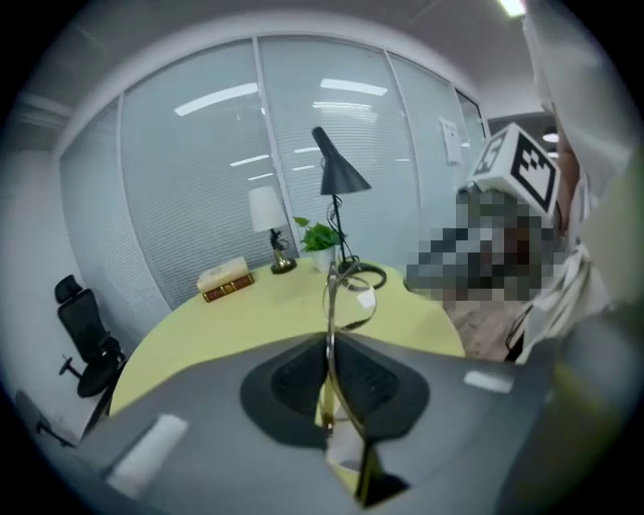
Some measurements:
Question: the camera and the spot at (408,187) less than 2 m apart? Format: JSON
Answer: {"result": true}

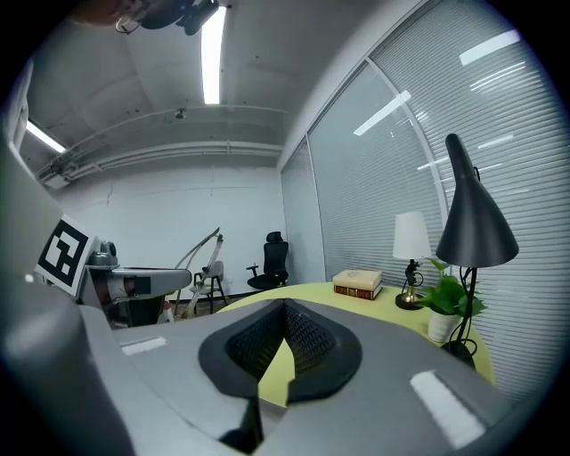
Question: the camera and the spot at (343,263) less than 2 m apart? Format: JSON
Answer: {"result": true}

